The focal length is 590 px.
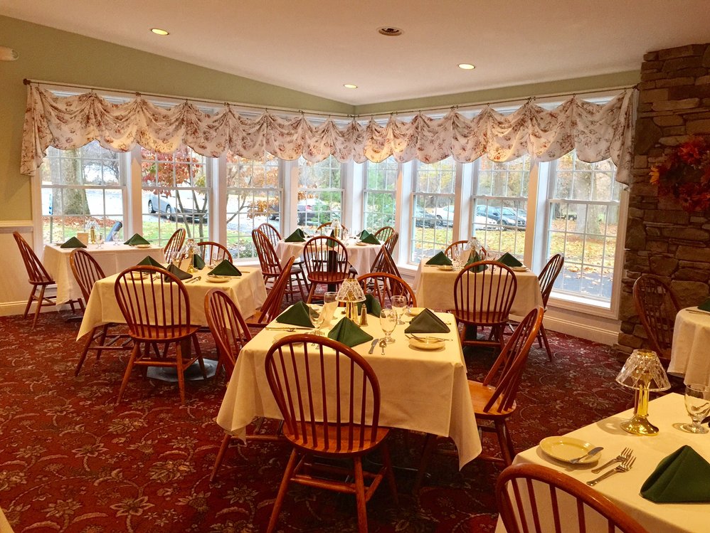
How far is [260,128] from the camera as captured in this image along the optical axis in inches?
281

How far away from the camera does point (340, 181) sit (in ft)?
27.1

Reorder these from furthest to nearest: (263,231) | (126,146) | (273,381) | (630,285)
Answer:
(263,231) > (126,146) > (630,285) > (273,381)

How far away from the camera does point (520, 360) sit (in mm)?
2502

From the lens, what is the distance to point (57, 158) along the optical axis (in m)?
6.26

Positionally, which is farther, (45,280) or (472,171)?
(472,171)

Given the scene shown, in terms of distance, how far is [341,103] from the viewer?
7.93 m

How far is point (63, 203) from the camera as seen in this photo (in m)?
6.34

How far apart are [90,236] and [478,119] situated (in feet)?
13.8

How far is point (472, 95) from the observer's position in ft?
21.8

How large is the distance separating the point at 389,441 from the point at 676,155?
3.15 meters

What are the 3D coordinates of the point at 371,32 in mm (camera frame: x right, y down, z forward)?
(138, -1940, 4919)

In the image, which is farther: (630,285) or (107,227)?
(107,227)

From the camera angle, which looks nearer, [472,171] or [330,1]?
[330,1]

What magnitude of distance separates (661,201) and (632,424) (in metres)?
3.48

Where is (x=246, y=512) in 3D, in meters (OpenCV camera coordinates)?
(-0.48, 1.08, 2.62)

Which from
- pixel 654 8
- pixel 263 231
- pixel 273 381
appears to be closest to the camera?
pixel 273 381

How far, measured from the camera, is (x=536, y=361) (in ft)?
16.1

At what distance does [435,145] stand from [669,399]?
5114 millimetres

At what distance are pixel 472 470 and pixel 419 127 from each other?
480 cm

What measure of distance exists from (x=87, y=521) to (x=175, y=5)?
3.97 metres

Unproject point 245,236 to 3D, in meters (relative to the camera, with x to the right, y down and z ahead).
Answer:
(-1.40, -0.38, 7.56)

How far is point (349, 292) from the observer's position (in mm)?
2900
